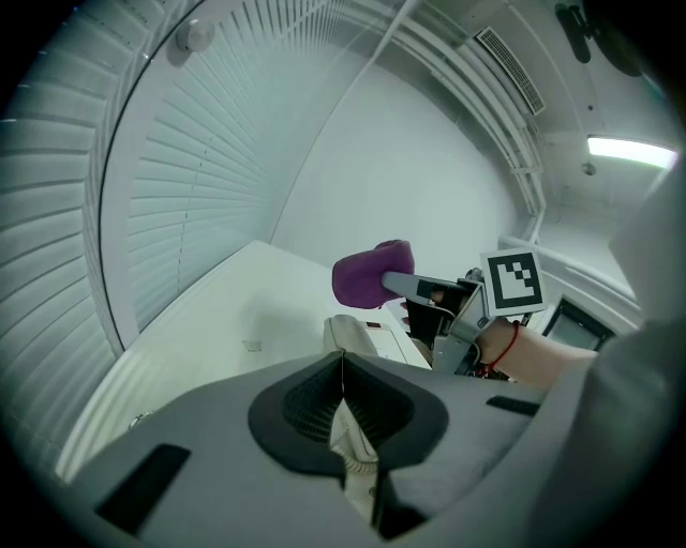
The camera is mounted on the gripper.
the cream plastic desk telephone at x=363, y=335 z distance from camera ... 24.5 cm.
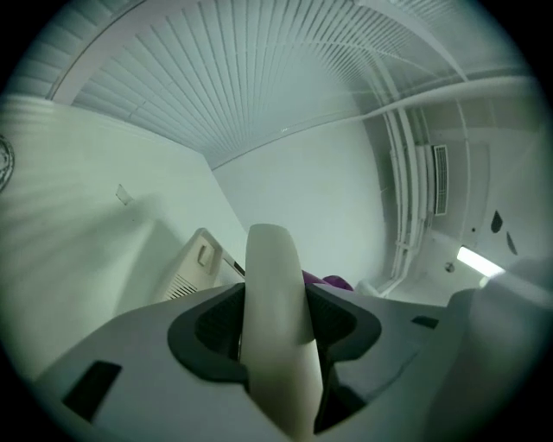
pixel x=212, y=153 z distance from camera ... 68.8 cm.
